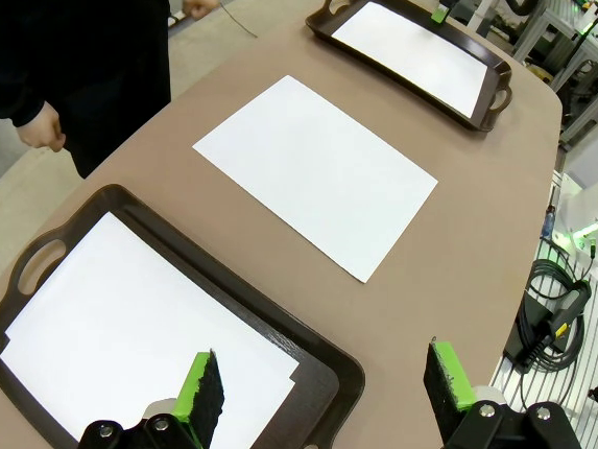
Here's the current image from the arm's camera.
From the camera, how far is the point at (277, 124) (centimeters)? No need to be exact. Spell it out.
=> Fifty-four centimetres.
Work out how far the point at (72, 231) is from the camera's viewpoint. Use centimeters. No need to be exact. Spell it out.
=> Forty-one centimetres.
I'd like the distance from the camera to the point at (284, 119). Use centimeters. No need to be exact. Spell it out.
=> Fifty-five centimetres.
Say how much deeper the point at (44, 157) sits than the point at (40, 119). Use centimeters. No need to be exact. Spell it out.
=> Eighty-six centimetres.
